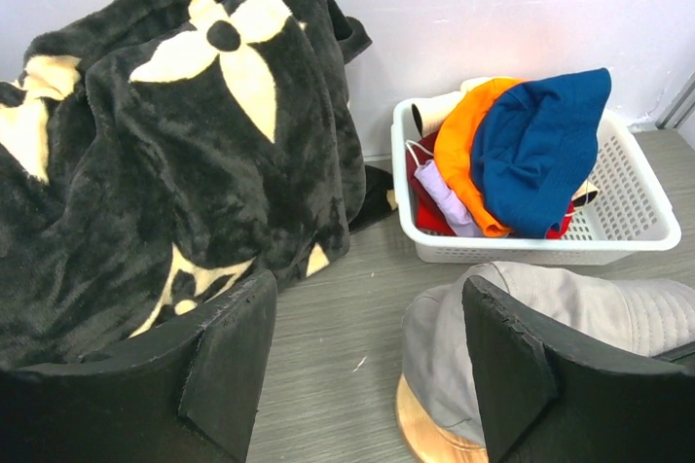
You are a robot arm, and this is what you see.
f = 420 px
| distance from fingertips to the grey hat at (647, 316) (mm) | 233 |
